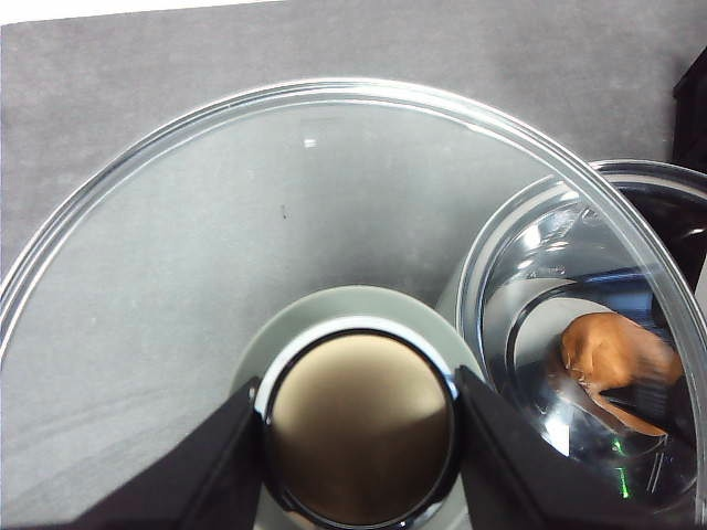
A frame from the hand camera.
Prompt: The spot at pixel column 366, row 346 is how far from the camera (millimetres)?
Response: Depth: 110 mm.

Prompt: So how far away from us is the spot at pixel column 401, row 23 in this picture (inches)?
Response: Maybe 23.1 in.

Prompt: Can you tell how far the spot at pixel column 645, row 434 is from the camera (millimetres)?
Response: 326 mm.

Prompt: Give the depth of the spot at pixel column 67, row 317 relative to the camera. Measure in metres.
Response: Looks like 0.438 m.

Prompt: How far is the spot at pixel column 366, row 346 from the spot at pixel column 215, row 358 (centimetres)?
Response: I'd say 34.7 cm.

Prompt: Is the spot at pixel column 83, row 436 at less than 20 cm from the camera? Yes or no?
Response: No.

